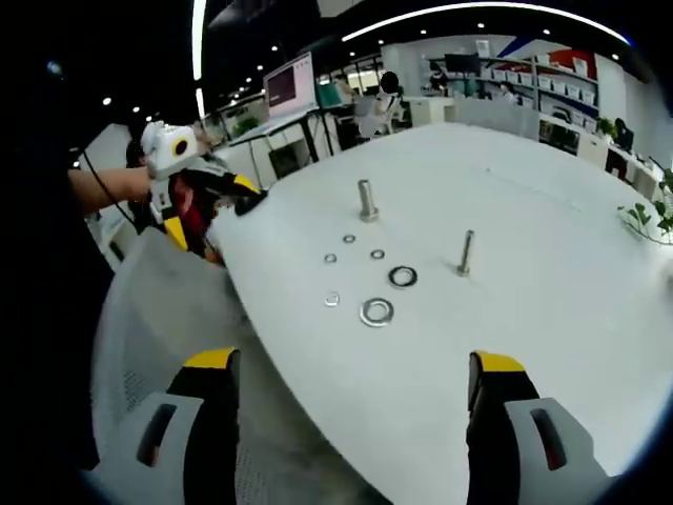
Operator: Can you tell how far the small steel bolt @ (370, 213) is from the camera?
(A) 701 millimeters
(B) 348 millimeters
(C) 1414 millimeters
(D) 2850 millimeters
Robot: B
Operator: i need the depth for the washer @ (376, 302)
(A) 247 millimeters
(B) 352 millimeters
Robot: A
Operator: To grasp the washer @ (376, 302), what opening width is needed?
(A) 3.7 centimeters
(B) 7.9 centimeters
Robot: A
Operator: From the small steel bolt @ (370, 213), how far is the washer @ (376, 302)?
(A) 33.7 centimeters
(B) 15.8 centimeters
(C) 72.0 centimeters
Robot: B
